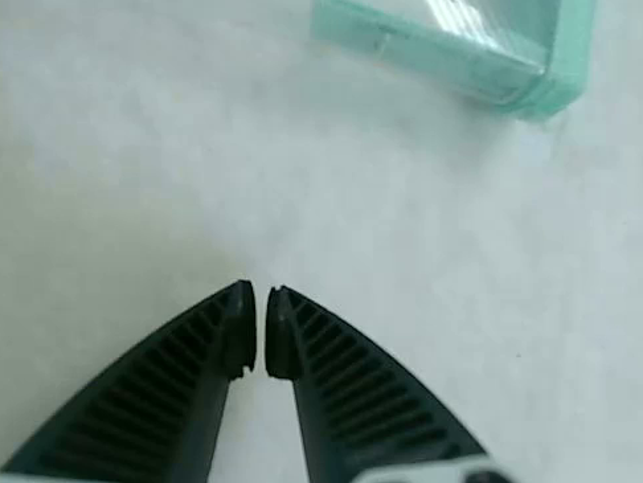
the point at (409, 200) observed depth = 19.1 cm.
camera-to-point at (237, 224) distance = 17.7 cm.
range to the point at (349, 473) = 8.5 cm.
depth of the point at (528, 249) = 20.0 cm.
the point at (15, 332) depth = 16.0 cm.
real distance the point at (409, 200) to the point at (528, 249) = 4.4 cm.
